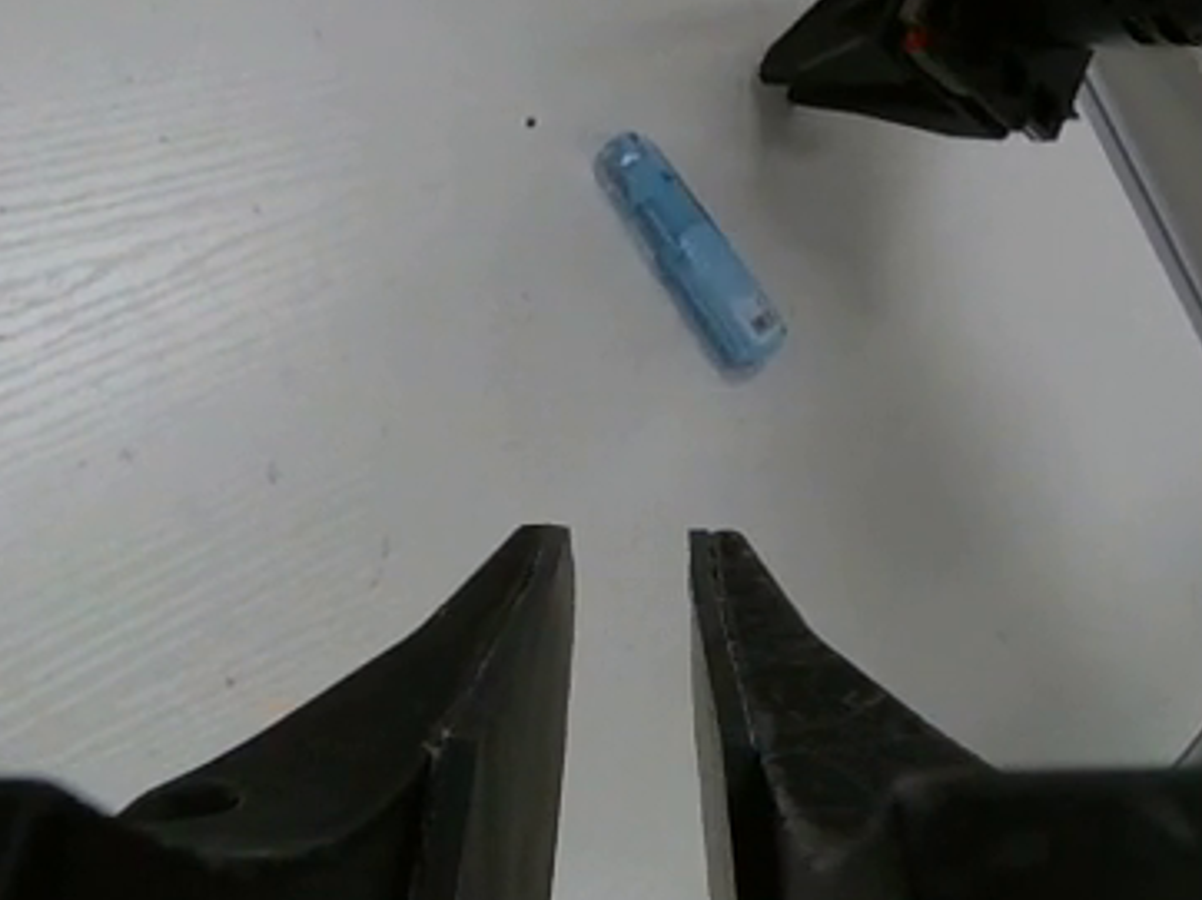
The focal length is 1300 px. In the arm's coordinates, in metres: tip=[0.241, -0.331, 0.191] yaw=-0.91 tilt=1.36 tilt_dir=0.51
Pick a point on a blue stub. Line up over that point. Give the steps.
Blue stub: at (692, 257)
Where the gripper would land: (169, 765)
Gap right in the image: about 0.133 m
Gap up in the image: about 0.168 m
Image right, in the arm's axes = (cos(yaw), sin(yaw)) = (cos(-0.91), sin(-0.91)) = (0.614, -0.790)
Image up, in the arm's axes = (-sin(yaw), cos(yaw)) = (0.790, 0.614)
Move = gap right * image right + gap up * image up = 0.133 * (0.614, -0.790) + 0.168 * (0.790, 0.614) = (0.214, -0.002) m
New position = tip + move = (0.241, -0.331) + (0.214, -0.002) = (0.455, -0.333) m
Distance to move = sqrt(0.214^2 + (-0.002)^2) = 0.214 m
Already lined up (within 0.02 m)? 0.214 >= 0.02, so no
